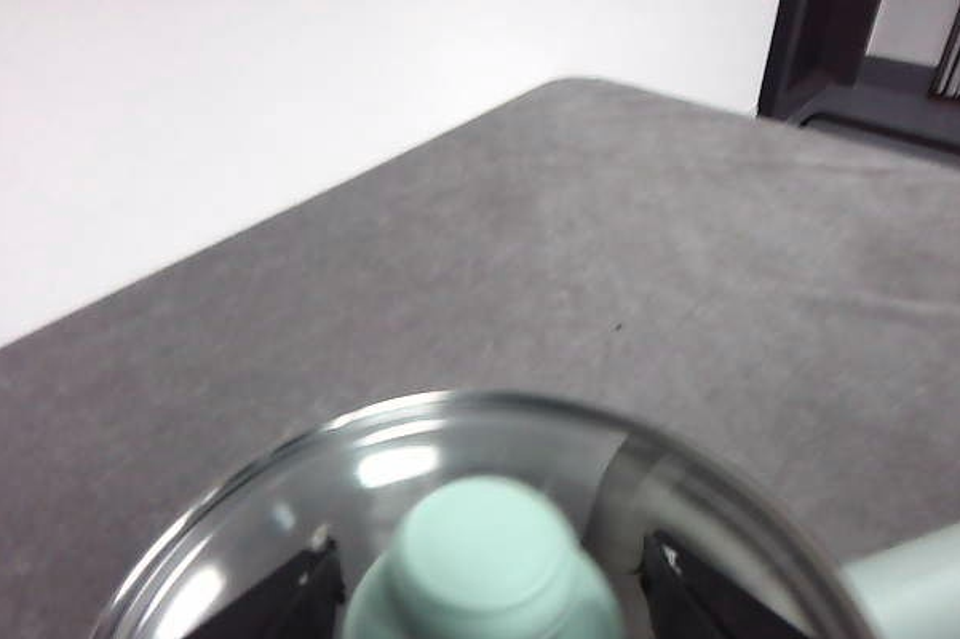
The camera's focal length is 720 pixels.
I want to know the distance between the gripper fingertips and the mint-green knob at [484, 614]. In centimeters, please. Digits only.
1.5
